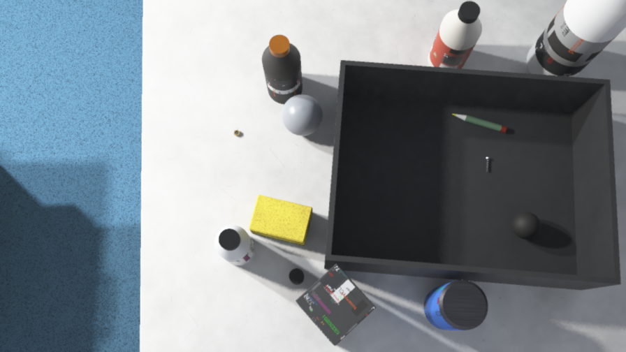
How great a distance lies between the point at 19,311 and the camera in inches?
64.08

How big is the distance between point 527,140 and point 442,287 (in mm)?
315

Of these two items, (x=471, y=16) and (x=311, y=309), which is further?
(x=471, y=16)

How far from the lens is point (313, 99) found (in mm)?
921

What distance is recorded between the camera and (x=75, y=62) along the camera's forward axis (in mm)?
1824

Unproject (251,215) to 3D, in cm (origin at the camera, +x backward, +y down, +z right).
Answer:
(-92.8, 6.3, -9.9)

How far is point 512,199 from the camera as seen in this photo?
3.050 feet

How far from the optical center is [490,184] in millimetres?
936

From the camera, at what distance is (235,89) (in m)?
0.985

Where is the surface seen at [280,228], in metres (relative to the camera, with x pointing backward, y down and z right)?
(-0.883, 0.081, -0.050)

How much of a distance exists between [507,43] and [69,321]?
1.352 m

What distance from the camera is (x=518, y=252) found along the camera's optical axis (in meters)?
0.908

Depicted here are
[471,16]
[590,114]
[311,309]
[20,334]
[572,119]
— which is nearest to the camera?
[311,309]

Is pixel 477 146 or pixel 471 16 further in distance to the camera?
pixel 477 146

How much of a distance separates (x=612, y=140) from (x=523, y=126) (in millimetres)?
156

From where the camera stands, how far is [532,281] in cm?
82.9

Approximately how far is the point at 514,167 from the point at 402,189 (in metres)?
0.188
